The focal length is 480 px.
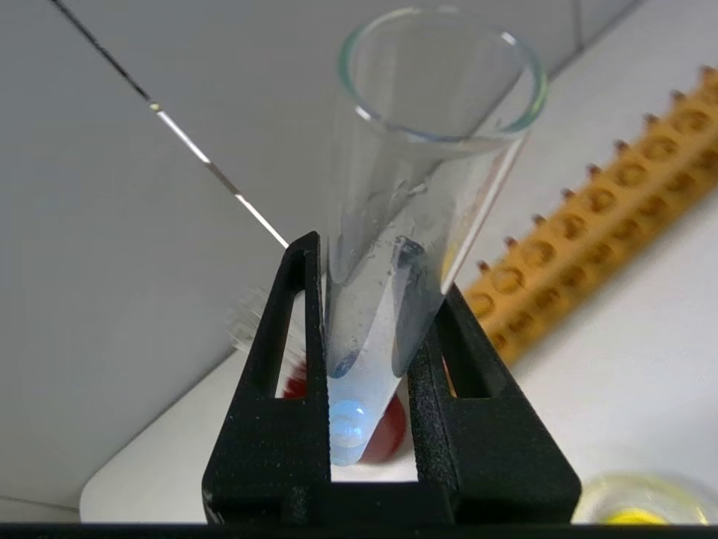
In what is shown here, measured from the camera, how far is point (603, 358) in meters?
0.397

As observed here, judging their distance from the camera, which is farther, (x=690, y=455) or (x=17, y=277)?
(x=17, y=277)

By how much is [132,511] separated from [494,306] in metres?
0.437

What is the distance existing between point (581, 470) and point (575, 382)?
6.6 centimetres

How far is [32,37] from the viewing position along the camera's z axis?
0.291 metres

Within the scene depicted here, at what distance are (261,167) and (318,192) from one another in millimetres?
73

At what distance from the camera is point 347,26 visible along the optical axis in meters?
0.404

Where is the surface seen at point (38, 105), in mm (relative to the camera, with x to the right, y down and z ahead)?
(-223, -114, 314)

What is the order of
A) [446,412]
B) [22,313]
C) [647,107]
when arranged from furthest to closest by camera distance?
[647,107], [22,313], [446,412]

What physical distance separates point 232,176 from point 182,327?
17.8 centimetres

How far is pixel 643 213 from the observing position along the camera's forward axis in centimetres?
42.9

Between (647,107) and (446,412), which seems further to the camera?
(647,107)

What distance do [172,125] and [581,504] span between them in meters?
0.414

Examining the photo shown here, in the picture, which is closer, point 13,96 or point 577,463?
point 13,96

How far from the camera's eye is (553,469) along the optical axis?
7.1cm

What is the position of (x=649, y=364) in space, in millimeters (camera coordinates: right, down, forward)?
(217, 72, 382)

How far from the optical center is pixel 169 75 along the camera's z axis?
0.350 meters

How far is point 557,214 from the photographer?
0.378m

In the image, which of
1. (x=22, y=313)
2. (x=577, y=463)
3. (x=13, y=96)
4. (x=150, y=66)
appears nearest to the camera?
(x=13, y=96)

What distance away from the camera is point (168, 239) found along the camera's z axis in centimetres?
43.2

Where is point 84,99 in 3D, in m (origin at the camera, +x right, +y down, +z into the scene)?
(-0.198, -0.122, 0.328)

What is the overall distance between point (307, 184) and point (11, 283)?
27.6cm

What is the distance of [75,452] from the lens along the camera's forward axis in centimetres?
51.6
